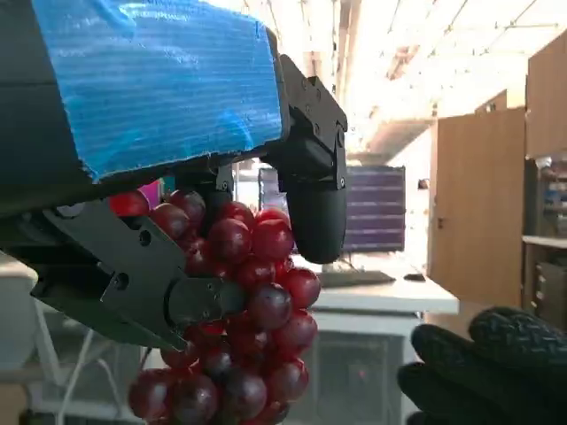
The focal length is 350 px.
### Looking at this photo, what's the depth of the spot at (400, 290)?
127 cm

### Estimate how far from the lens the spot at (446, 244) is.
427 cm

### Tell me how much more distant the spot at (533, 187) is than the spot at (337, 330).
243 cm

### How far does the camera sit from the spot at (500, 256)?
387 cm

### How far does the camera sit from the spot at (499, 226)?
387 cm

### Could you estimate how far the spot at (499, 212) is from the camera?
386 cm

### Estimate the true distance between the spot at (446, 244) and the spot at (499, 226).
62 cm

